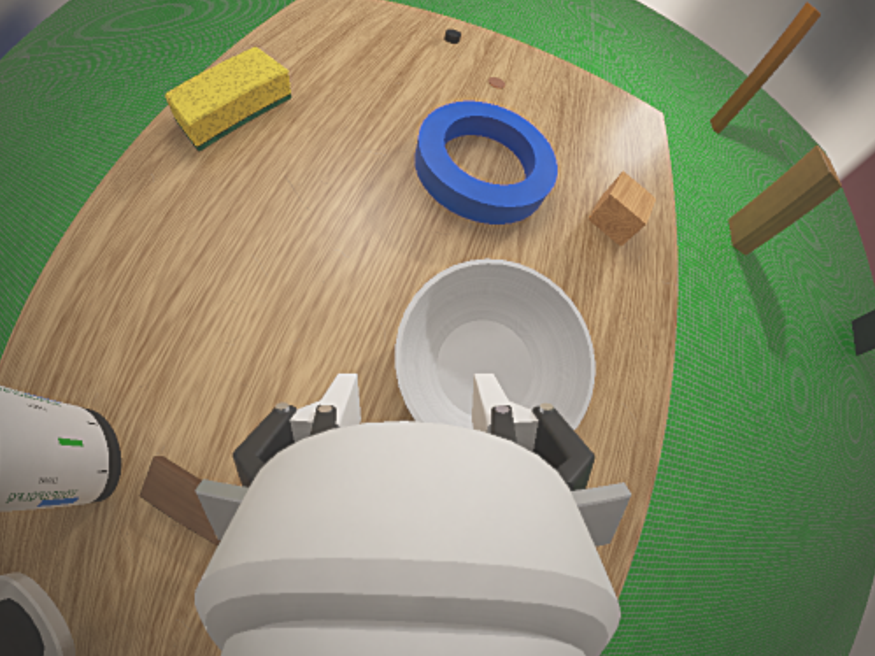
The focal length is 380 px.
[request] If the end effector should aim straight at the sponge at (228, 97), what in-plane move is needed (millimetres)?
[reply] 157mm left, 171mm up
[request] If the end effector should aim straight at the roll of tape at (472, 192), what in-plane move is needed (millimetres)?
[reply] 38mm right, 84mm up
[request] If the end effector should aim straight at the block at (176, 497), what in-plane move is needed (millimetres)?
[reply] 139mm left, 75mm down
